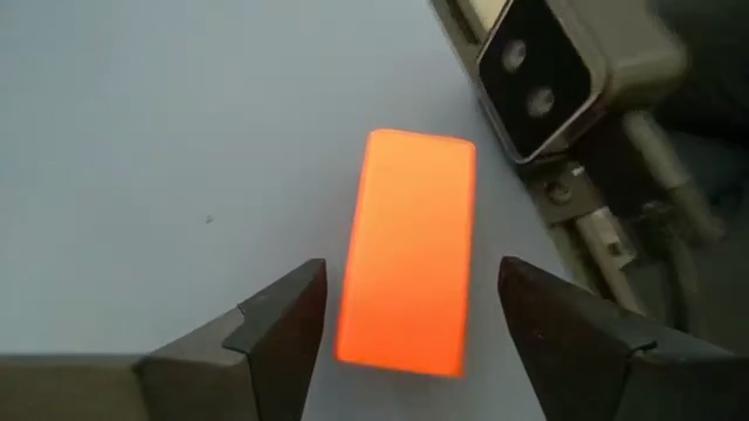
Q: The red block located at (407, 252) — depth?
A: 3.7 in
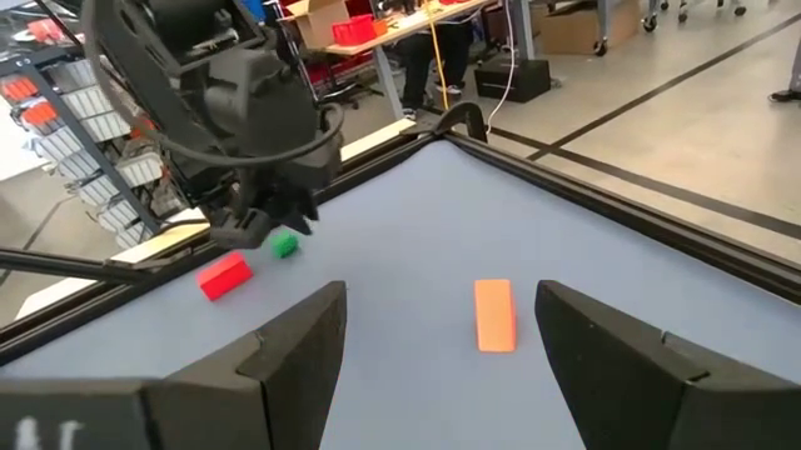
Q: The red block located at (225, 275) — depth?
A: 19.4 in
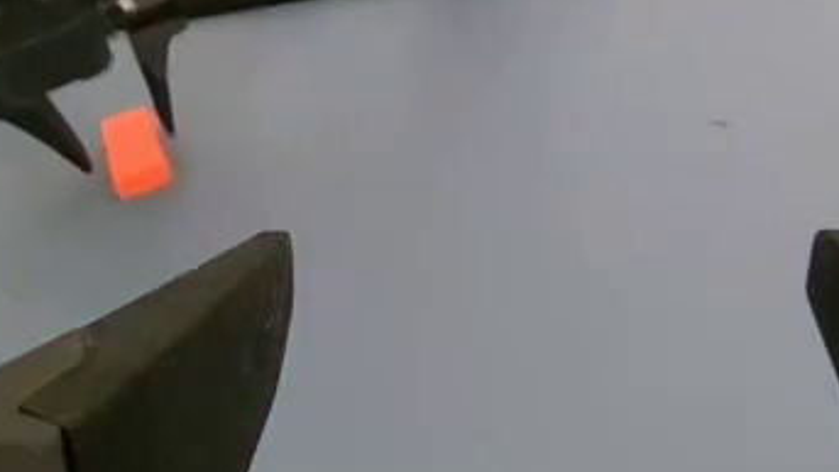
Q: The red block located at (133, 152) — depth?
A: 16.6 in
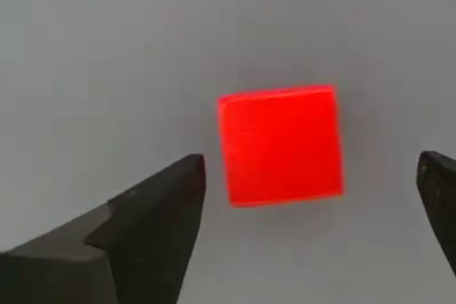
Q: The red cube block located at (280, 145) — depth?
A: 4.0 in
